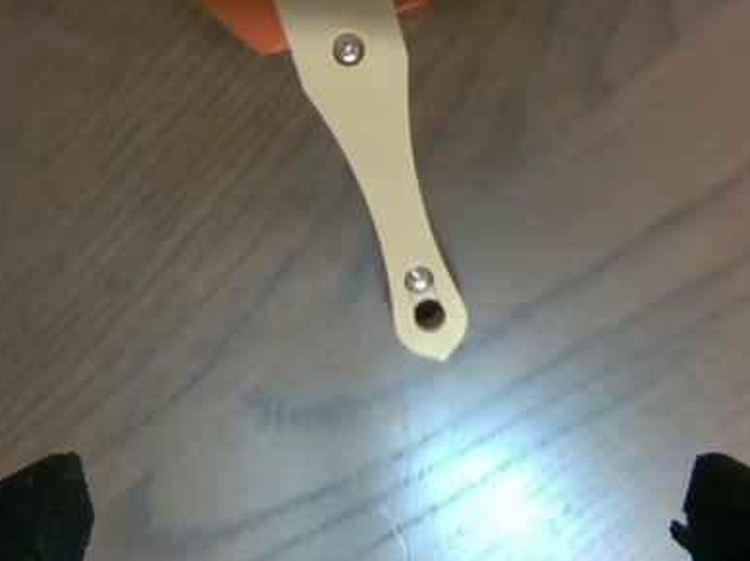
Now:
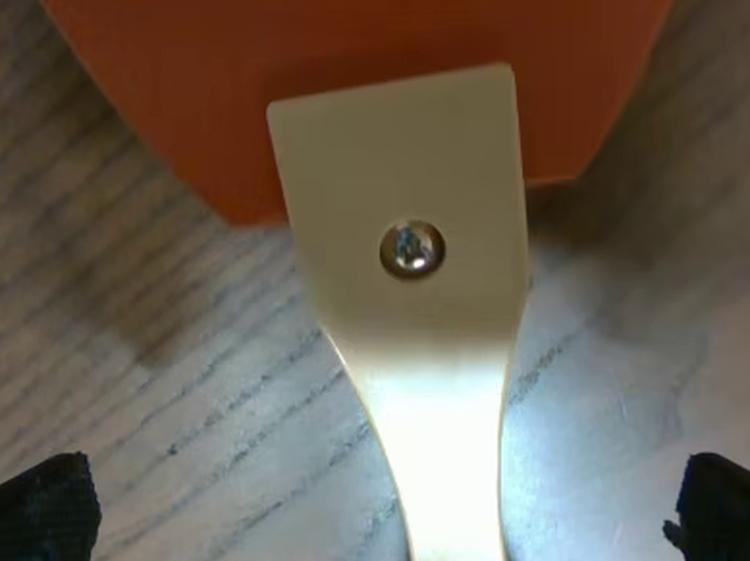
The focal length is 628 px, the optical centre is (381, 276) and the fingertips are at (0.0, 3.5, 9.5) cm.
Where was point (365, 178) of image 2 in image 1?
[314, 15]
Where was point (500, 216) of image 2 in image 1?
[388, 28]
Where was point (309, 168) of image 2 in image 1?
[287, 14]
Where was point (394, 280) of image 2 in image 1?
[342, 67]
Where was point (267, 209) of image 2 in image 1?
[277, 40]
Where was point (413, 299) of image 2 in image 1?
[353, 76]
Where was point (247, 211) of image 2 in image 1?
[261, 43]
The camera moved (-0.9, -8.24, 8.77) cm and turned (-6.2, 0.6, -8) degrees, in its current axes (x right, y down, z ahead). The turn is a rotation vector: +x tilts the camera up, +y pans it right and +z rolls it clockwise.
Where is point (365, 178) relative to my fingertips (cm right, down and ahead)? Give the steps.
Same point in image 1: (314, 15)
Lens distortion: small
With the camera's turn undone = (314, 15) rotated by (6.2, -0.6, 8) degrees = (347, -77)
Shift in y = -77 - 178 = -255 px
Pixels from centre = -77 - 276 = -353 px
Depth = (focal length * move down - pixels from centre * move ahead) / shift = (628 * (-8.24) - (-353) * 8.77) / (-255) = (-5174.72 - (-3095.81)) / (-255) = -2078.91 / (-255) = 8.2 cm
Right of the camera = (x - centre x) * depth / focal length = (365 - 381) * 8.2 / 628 = -0.2 cm
Down from the camera = (y - centre y) * depth / focal length = (178 - 276) * 8.2 / 628 = -1.3 cm
Offset = (right, down, depth) - fingertips = (-0.2, -1.3, 8.2) - (0.0, 3.5, 9.5) = (-0.2, -4.8, -1.3) cm
If I closed now, would that point be between the fingertips? no
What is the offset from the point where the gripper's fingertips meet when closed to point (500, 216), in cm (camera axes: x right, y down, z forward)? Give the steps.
Same point in image 1: (388, 28)
Lens distortion: small
With the camera's turn undone = (388, 28) rotated by (6.2, -0.6, 8) degrees = (423, -51)
Shift in y = -51 - 216 = -267 px
Pixels from centre = -51 - 276 = -327 px
Depth = (focal length * move down - pixels from centre * move ahead) / shift = (628 * (-8.24) - (-327) * 8.77) / (-267) = (-5174.72 - (-2867.79)) / (-267) = -2306.93 / (-267) = 8.6 cm
Right of the camera = (x - centre x) * depth / focal length = (500 - 381) * 8.6 / 628 = 1.6 cm
Down from the camera = (y - centre y) * depth / focal length = (216 - 276) * 8.6 / 628 = -0.8 cm
Offset = (right, down, depth) - fingertips = (1.6, -0.8, 8.6) - (0.0, 3.5, 9.5) = (1.6, -4.3, -0.9) cm
If I closed now, would that point be between the fingertips? no
